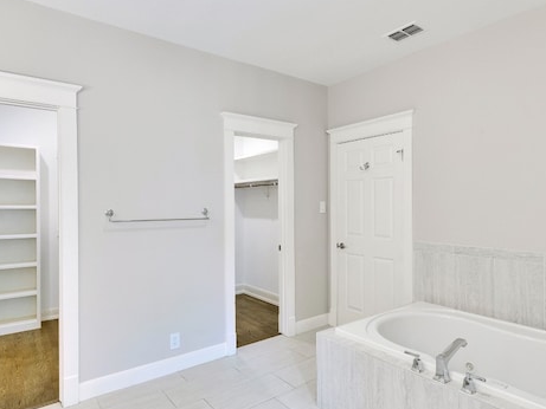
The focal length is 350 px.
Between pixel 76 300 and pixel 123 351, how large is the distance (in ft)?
1.71

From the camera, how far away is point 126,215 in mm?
2561

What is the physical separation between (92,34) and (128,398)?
251 cm

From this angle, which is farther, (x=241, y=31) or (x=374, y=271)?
(x=374, y=271)

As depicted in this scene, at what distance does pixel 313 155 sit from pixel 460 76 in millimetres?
1511

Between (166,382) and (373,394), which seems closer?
(373,394)

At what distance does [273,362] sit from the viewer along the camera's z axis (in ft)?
9.51

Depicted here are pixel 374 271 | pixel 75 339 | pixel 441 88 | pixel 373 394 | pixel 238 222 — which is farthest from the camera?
pixel 238 222

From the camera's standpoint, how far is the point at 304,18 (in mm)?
2419

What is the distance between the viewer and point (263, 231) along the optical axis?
189 inches

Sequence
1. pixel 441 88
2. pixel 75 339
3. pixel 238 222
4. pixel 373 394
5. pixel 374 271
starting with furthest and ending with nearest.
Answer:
pixel 238 222, pixel 374 271, pixel 441 88, pixel 75 339, pixel 373 394

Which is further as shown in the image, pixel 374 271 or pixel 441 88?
pixel 374 271

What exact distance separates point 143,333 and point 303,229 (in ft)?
5.77

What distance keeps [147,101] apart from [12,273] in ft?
8.94

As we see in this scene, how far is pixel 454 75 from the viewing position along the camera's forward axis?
2.70 meters

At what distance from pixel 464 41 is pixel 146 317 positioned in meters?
3.17

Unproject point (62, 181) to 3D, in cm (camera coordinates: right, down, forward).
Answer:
(-138, -15, 233)

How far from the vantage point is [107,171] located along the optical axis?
2.49m

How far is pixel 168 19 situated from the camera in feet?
8.00

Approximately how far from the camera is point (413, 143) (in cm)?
297

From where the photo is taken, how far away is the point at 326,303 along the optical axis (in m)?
3.81

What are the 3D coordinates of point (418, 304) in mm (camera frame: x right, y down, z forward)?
(1163, 799, 2773)

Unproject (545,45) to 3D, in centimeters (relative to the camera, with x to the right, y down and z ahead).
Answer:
(175, -102, 222)
